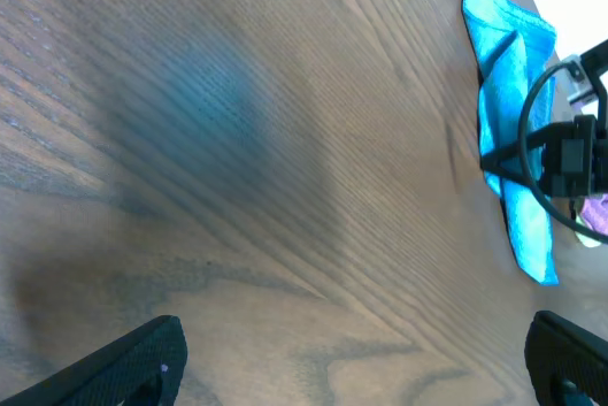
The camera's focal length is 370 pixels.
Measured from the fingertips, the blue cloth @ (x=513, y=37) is 38cm away.
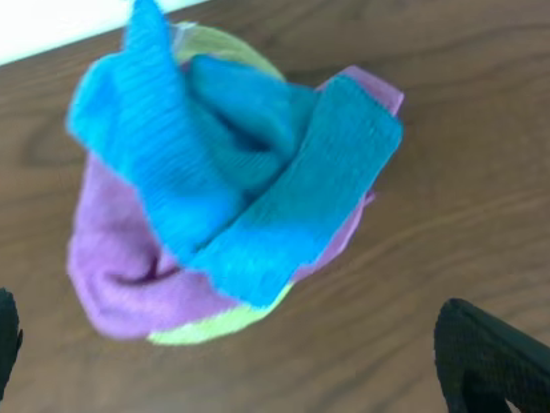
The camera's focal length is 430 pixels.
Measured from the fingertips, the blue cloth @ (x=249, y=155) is 11cm away.
